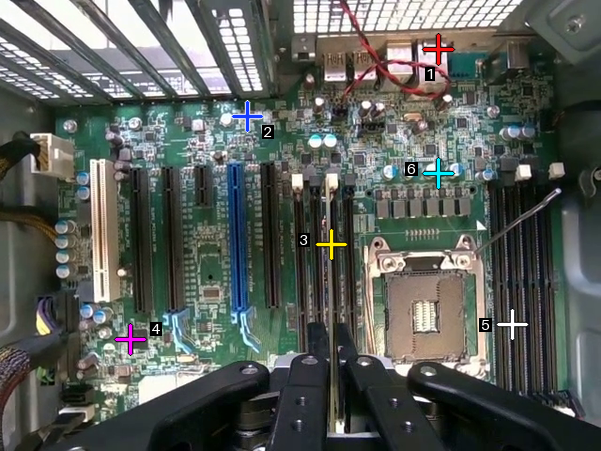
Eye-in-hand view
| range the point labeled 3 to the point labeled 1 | 127 mm |
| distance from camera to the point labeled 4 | 234 mm |
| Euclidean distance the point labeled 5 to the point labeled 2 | 213 mm |
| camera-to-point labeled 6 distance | 229 mm |
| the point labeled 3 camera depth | 227 mm |
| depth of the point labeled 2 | 236 mm |
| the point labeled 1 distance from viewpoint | 206 mm |
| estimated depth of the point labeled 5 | 231 mm |
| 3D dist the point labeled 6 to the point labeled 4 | 220 mm |
